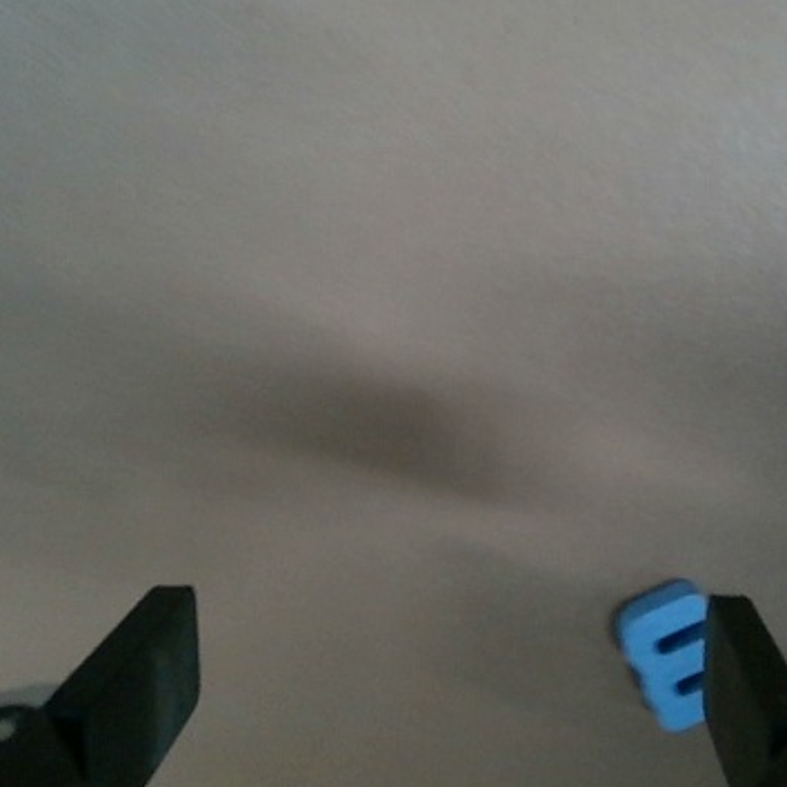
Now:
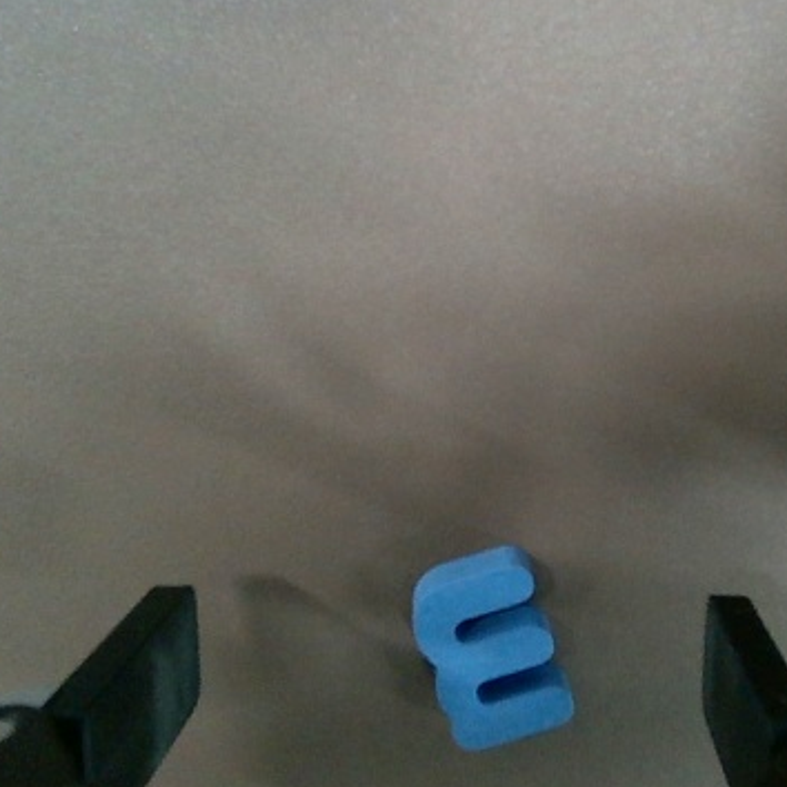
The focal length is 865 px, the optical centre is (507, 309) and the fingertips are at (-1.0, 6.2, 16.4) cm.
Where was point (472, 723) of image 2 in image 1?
[672, 713]
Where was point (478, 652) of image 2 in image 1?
[674, 659]
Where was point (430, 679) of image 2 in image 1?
[636, 681]
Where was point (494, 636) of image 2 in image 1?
[685, 647]
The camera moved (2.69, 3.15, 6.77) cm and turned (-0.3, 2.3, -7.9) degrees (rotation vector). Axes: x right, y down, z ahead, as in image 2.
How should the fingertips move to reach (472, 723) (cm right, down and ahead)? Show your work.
Match in image 1: (672, 713)
Lens distortion: small
With the camera's turn undone = (672, 713) rotated by (0.3, -2.3, 7.9) degrees = (580, 722)
Parallax in x = 580 - 472 = 108 px
Pixels from centre = 580 - 507 = 73 px
Depth = (focal length * move right - pixels from centre * move ahead) / parallax = (865 * 2.69 - 73 * 6.77) / 108 = (2326.85 - 494.21) / 108 = 1832.64 / 108 = 17.0 cm
Right of the camera = (x - centre x) * depth / focal length = (472 - 507) * 17.0 / 865 = -0.7 cm
Down from the camera = (y - centre y) * depth / focal length = (723 - 309) * 17.0 / 865 = 8.1 cm
From the fingertips = (right, down, depth) - fingertips = (-0.7, 8.1, 17.0) - (-1.0, 6.2, 16.4) = (0.3, 1.9, 0.6) cm
Between the fingers? no
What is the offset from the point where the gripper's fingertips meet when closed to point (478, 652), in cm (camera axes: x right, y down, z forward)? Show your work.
Match in image 1: (674, 659)
Lens distortion: small
With the camera's turn undone = (674, 659) rotated by (0.3, -2.3, 7.9) degrees = (589, 669)
Parallax in x = 589 - 478 = 111 px
Pixels from centre = 589 - 507 = 82 px
Depth = (focal length * move right - pixels from centre * move ahead) / parallax = (865 * 2.69 - 82 * 6.77) / 111 = (2326.85 - 555.14) / 111 = 1771.71 / 111 = 16.0 cm
Right of the camera = (x - centre x) * depth / focal length = (478 - 507) * 16.0 / 865 = -0.5 cm
Down from the camera = (y - centre y) * depth / focal length = (652 - 309) * 16.0 / 865 = 6.3 cm
From the fingertips = (right, down, depth) - fingertips = (-0.5, 6.3, 16.0) - (-1.0, 6.2, 16.4) = (0.5, 0.1, -0.4) cm
Between the fingers? yes
